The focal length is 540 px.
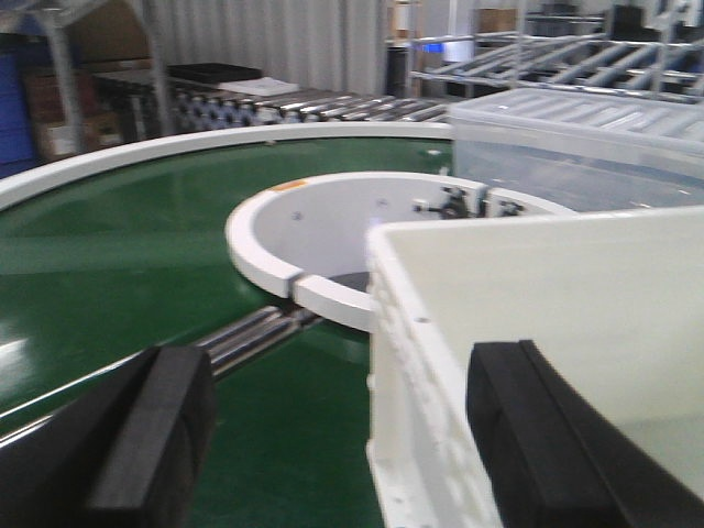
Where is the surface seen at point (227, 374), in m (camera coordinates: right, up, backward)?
(-0.129, -0.153, -0.621)

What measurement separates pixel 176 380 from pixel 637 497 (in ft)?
0.27

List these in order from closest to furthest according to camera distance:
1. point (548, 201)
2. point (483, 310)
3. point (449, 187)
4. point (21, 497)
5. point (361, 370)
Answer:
1. point (21, 497)
2. point (483, 310)
3. point (361, 370)
4. point (548, 201)
5. point (449, 187)

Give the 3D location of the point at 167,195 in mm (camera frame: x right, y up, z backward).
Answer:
(-375, 99, -1185)

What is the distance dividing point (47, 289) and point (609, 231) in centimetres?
73.9

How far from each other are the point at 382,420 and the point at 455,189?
0.75 meters

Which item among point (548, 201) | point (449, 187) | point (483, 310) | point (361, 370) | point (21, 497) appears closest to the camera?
point (21, 497)

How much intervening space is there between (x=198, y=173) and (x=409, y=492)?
105.3cm

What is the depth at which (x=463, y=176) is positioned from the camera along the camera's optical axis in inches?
49.27

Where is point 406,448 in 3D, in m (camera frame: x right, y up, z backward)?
(0.052, -0.162, -0.426)

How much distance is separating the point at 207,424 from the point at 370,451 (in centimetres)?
41.4

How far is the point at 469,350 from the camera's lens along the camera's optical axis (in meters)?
0.47

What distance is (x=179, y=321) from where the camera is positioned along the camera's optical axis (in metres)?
0.72

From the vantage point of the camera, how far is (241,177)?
1.29 meters

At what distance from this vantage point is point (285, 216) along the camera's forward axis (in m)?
1.10

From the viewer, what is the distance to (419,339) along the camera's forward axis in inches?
11.65

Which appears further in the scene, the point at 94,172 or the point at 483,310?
the point at 94,172

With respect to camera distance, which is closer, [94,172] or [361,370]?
[361,370]

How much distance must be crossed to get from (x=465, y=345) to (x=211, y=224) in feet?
2.20

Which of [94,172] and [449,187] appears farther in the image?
[94,172]

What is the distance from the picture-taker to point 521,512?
0.09m

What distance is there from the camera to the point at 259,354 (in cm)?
65.9

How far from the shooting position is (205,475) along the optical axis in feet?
1.59
